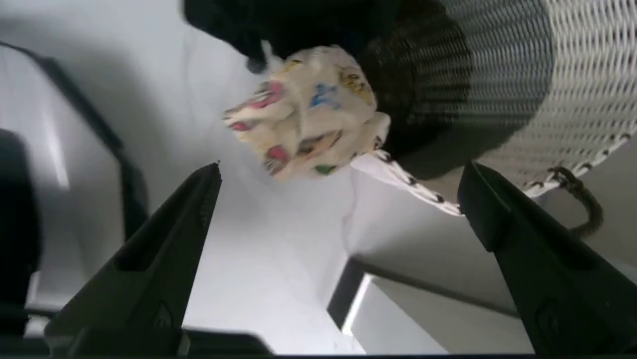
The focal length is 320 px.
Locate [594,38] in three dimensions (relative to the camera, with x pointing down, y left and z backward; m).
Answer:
(-0.204, -0.407, -0.461)

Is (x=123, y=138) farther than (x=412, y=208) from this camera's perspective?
No

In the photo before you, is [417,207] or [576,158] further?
[417,207]

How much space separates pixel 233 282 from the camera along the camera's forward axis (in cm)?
73.4

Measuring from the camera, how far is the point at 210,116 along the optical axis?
2.174 feet

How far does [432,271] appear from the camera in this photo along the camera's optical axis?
0.923 meters

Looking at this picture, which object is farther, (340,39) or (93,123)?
(93,123)

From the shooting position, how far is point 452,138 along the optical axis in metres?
0.615

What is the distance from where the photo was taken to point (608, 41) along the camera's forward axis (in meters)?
0.449

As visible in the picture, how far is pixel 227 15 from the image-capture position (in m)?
0.259

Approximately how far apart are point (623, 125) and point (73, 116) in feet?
2.824

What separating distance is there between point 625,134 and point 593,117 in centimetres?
6.8

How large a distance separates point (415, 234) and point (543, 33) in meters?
0.546

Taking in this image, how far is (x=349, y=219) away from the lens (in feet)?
2.643

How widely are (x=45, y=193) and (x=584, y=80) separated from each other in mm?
936

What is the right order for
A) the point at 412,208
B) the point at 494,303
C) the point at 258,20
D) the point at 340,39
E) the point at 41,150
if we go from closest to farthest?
the point at 258,20, the point at 340,39, the point at 41,150, the point at 412,208, the point at 494,303

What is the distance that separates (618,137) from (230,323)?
77.9cm

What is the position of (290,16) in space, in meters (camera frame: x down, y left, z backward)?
(-0.112, 0.018, -0.222)

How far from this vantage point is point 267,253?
0.749 metres

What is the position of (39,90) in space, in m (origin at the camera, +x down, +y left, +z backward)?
(-0.156, 0.490, -0.560)

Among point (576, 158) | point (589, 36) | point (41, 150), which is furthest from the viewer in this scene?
point (41, 150)

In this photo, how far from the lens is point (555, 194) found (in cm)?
98.0

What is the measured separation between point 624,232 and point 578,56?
24.79 inches
